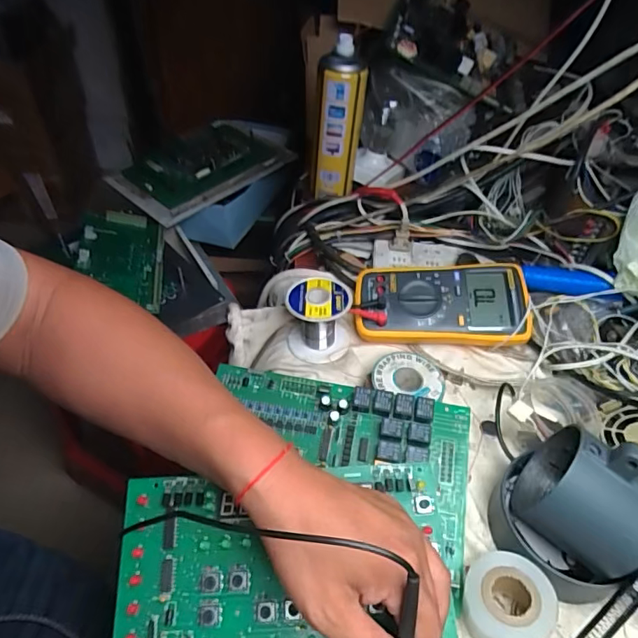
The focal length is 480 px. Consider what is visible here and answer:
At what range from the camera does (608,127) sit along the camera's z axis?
579 mm

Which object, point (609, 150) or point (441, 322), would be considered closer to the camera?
point (441, 322)

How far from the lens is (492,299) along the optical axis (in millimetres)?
509

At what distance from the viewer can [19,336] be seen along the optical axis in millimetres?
329

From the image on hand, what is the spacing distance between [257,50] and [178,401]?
4.274 feet

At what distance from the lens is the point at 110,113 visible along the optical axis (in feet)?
5.30

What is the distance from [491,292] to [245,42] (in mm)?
1157

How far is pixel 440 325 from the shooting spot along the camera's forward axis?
0.50 meters

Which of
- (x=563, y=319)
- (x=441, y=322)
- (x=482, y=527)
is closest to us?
(x=482, y=527)

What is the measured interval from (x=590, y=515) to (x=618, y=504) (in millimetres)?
19

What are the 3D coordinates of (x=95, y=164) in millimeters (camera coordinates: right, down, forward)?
(-788, -547, 1710)

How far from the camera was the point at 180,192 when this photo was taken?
2.730 feet

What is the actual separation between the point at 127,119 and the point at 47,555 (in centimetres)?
152.8

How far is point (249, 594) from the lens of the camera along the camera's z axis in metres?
0.32

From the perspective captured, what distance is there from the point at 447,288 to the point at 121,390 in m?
0.34

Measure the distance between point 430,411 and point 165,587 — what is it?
0.23 meters

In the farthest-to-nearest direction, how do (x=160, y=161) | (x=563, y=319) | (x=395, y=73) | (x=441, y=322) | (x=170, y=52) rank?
(x=170, y=52) → (x=160, y=161) → (x=395, y=73) → (x=563, y=319) → (x=441, y=322)

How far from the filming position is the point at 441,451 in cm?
40.4

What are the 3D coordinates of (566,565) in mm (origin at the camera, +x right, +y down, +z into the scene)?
(186, 186, 365)

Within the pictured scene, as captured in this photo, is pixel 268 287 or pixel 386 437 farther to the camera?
pixel 268 287

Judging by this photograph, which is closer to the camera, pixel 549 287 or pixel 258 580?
pixel 258 580

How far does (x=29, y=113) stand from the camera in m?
1.32

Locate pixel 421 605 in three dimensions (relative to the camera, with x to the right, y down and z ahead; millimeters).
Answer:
(54, 152, 257)
